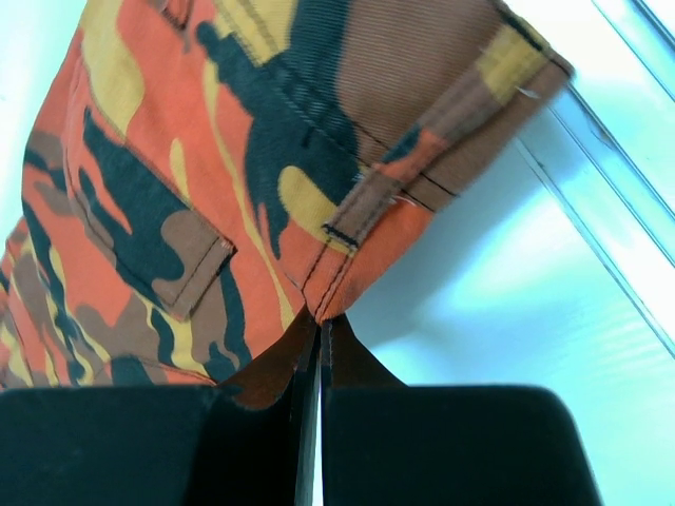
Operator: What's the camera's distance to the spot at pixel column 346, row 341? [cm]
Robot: 10.3 cm
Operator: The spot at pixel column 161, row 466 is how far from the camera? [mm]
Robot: 30 mm
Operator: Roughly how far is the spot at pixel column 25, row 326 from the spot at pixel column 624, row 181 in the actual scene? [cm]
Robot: 40.3 cm
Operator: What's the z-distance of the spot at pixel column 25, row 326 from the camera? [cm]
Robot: 32.7 cm
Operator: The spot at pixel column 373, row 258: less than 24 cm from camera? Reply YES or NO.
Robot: YES
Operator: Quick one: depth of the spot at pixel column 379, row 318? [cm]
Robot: 20.7 cm
